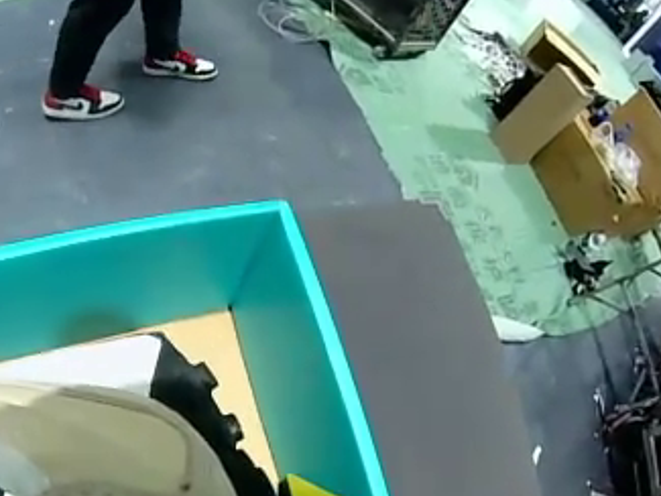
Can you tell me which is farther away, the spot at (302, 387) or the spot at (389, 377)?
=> the spot at (389, 377)
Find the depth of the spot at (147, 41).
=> 1.37 m
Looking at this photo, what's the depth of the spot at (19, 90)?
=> 1.20 m
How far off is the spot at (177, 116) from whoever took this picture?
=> 1.39 m
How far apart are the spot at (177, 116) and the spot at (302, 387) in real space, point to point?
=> 1.38 m
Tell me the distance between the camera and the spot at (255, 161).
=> 1.42 m
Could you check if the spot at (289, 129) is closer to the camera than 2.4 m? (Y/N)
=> Y
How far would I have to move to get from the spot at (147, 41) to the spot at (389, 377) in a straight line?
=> 1.52 m
